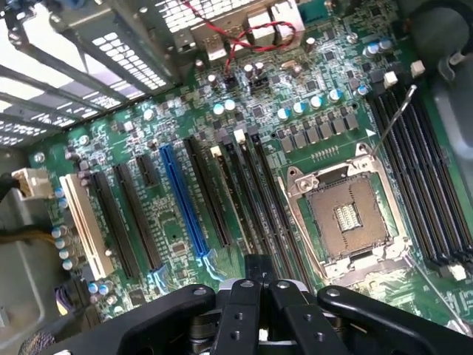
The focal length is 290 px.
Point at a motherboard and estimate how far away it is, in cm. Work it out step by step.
Location: (252, 159)
Opposite edges: (80, 277), (448, 146)
Size in the image = sqrt((448 - 80)^2 + (277 - 146)^2) = 391 px
True size ≈ 31.1 cm
Depth = focal length * true size / size in the image = 290 * 31.1 / 391 = 23.1 cm
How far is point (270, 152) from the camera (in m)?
0.230
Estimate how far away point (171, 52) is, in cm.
21.6
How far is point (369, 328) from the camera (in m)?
0.091
